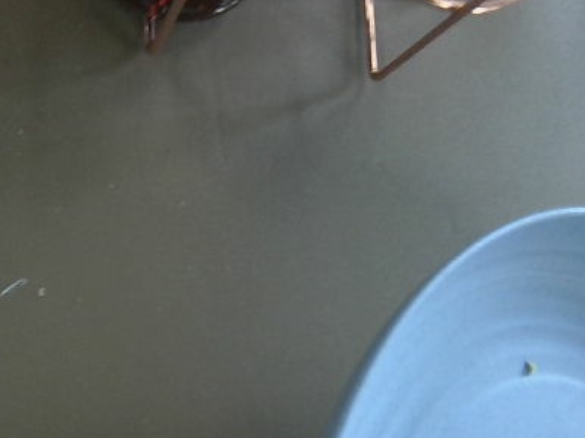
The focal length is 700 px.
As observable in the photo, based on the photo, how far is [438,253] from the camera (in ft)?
0.95

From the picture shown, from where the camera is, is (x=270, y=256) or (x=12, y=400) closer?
(x=12, y=400)

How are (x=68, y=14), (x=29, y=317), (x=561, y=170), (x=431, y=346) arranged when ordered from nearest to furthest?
(x=431, y=346) < (x=29, y=317) < (x=68, y=14) < (x=561, y=170)

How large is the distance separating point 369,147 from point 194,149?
2.81 inches

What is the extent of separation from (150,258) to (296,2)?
11.8 centimetres

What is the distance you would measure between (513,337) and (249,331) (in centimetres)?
8.8

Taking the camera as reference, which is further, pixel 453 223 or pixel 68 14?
pixel 453 223

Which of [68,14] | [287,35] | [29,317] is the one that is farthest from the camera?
[287,35]

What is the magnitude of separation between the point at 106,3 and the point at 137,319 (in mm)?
113

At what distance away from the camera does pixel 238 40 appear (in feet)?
0.89

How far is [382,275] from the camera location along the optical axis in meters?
0.28

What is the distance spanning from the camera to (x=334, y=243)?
0.888ft

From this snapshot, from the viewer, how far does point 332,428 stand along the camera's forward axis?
0.553ft

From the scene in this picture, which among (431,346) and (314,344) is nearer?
(431,346)

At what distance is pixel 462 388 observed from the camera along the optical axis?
20.7 cm

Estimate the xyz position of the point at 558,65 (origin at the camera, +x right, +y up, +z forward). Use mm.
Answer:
(118, 67, 332)

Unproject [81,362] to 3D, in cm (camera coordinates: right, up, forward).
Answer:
(-7.0, -4.7, 22.5)

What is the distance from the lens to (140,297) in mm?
237

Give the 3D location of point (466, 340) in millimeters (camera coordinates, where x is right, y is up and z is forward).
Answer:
(50, -35, 205)

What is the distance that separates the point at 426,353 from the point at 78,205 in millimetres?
124

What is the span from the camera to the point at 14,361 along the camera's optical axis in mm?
217

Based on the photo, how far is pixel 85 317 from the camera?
22.9 centimetres

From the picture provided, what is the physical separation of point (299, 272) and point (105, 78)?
0.10 meters
